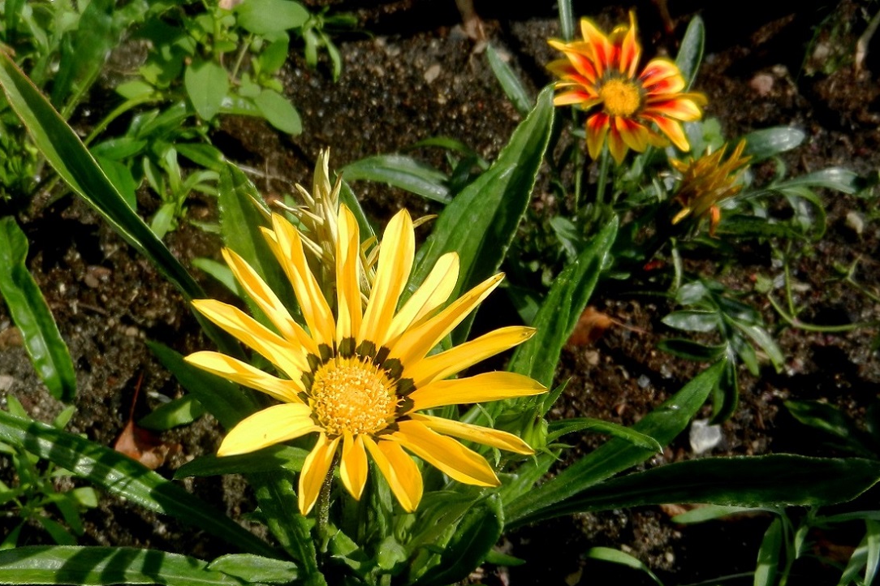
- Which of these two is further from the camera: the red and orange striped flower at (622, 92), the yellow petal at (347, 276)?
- Looks like the red and orange striped flower.
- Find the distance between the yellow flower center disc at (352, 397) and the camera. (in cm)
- Its depth is about 24.5 cm.
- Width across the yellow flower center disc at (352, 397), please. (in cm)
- Something like 1.9 cm.
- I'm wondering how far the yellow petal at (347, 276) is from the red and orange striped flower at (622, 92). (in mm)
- My estimate is 151 mm.
